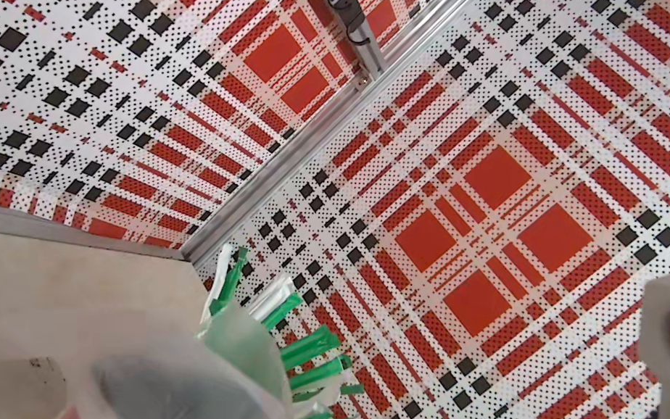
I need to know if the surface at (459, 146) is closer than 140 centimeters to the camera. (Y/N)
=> Y
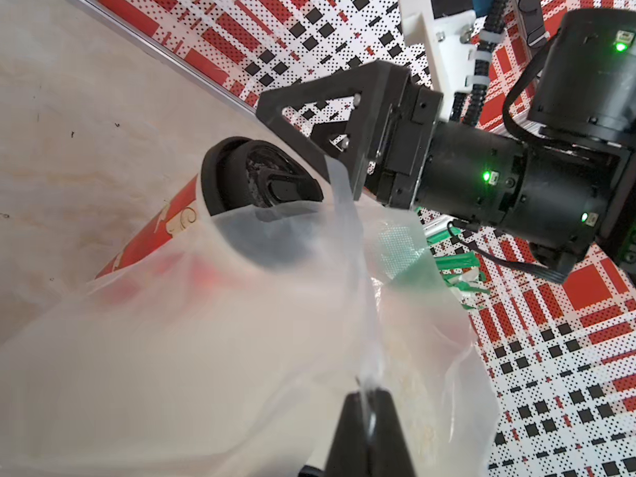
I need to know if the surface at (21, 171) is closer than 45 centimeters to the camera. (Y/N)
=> Y
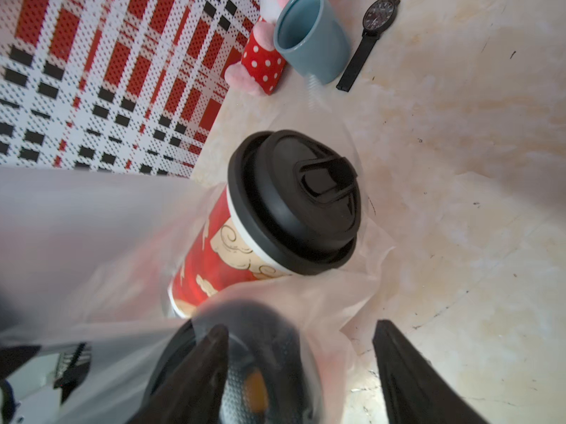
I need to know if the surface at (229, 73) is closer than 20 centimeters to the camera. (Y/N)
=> N
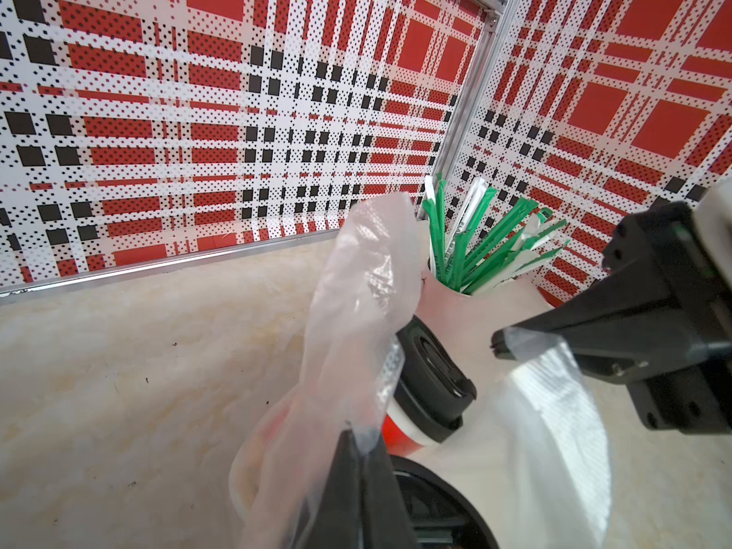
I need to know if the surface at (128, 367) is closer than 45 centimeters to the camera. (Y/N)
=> Y
